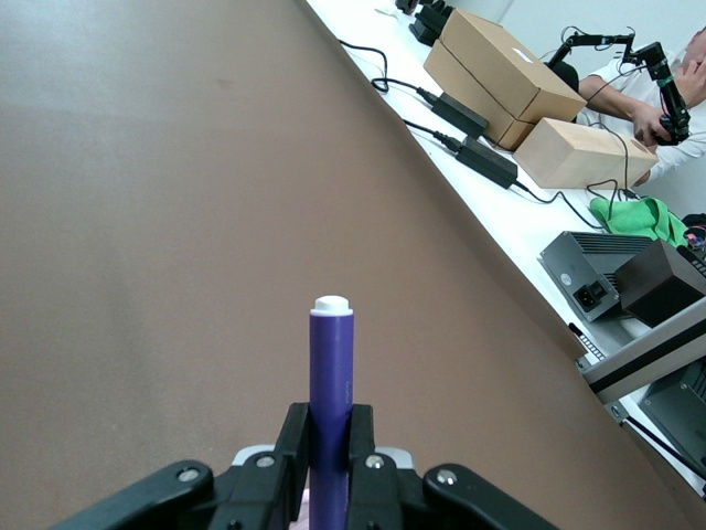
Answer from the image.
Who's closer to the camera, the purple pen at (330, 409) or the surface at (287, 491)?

surface at (287, 491)

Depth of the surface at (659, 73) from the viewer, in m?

0.872

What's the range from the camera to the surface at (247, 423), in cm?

28.9

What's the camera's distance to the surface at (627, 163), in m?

0.884

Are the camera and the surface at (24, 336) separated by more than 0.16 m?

yes

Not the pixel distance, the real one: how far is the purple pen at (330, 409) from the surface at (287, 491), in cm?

3.3

